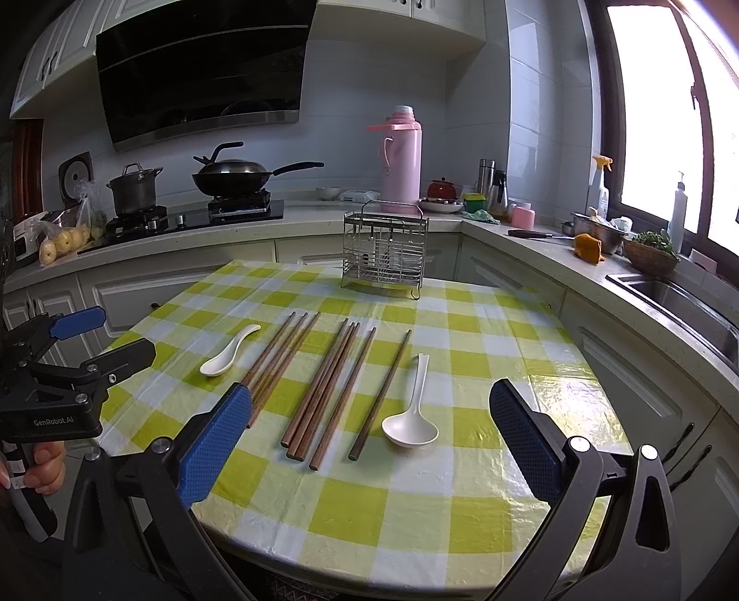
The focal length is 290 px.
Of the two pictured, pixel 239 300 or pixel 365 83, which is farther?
pixel 365 83

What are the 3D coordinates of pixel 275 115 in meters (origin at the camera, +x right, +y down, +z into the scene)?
(-0.402, -0.798, 0.956)

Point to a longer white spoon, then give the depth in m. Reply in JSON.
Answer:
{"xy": [412, 414], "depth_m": 0.288}

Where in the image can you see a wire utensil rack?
(386, 250)

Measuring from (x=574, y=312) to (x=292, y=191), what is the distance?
1.22m

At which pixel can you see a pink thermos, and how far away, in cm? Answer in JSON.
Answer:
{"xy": [401, 160], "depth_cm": 81.5}

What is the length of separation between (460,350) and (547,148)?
42.57 inches

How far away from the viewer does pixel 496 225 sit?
845 mm

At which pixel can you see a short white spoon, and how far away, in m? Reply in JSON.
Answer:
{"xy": [229, 357], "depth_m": 0.349}

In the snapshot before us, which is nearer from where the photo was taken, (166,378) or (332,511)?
(332,511)

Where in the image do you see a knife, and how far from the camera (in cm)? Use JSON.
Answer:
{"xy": [536, 235], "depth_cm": 69.7}

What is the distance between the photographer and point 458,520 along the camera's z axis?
18.2 centimetres

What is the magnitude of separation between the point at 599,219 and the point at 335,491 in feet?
3.44

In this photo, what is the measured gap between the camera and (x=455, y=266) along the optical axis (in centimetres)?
95.5

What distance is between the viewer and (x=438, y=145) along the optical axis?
1300 millimetres

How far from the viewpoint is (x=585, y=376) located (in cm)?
34.3

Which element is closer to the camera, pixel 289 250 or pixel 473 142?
pixel 289 250

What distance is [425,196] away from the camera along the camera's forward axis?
138.2cm

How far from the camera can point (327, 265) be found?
2.763 feet

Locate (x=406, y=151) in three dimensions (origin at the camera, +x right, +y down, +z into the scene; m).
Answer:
(0.109, -0.482, 0.801)

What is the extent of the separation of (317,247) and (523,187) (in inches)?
33.21

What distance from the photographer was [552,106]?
0.82 metres

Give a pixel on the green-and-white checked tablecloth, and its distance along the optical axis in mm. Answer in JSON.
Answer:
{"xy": [462, 499], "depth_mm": 200}
